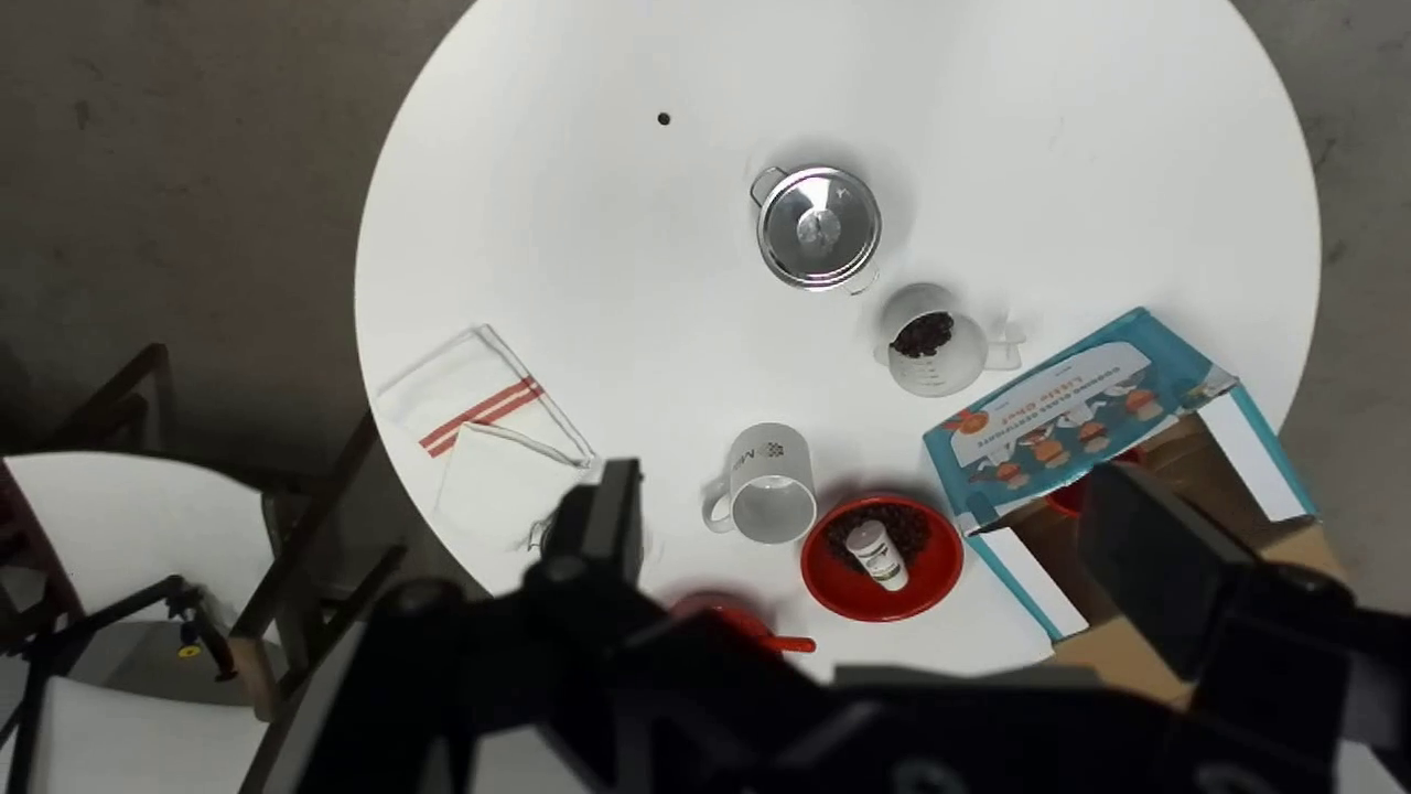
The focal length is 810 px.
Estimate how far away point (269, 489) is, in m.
1.36
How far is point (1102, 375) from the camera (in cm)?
72.3
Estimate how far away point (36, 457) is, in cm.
135.2
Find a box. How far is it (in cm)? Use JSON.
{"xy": [1129, 393], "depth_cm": 68.3}
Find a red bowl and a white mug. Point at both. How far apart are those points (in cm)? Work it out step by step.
Red bowl: at (844, 588), depth: about 88.8 cm
White mug: at (766, 483), depth: about 84.4 cm
Gap across the image: about 14.9 cm
Depth gap = 88.8 - 84.4 = 4.4 cm
Straight-line distance = sqrt(gap across the image^2 + depth gap^2) = sqrt(14.9^2 + 4.4^2) = 15.5 cm
